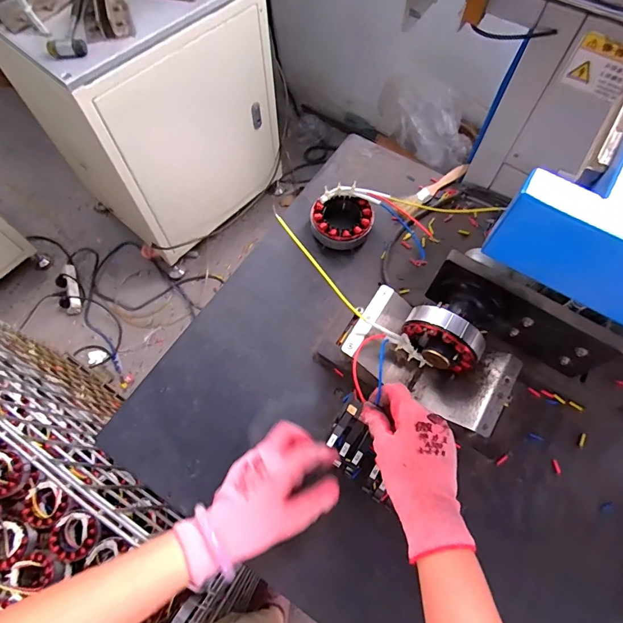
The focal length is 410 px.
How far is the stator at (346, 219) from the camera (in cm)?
58.7
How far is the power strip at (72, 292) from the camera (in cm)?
143.8
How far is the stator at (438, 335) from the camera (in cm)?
45.5
